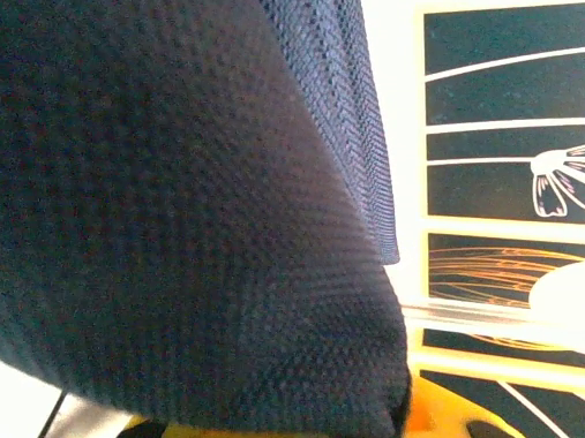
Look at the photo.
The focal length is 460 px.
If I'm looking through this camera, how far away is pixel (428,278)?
about 78.2cm

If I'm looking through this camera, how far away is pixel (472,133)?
about 50.3cm

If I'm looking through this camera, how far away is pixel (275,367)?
about 6.2cm

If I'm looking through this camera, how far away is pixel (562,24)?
about 38.2cm

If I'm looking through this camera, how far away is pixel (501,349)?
about 79.3cm

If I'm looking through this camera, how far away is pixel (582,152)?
about 48.7cm

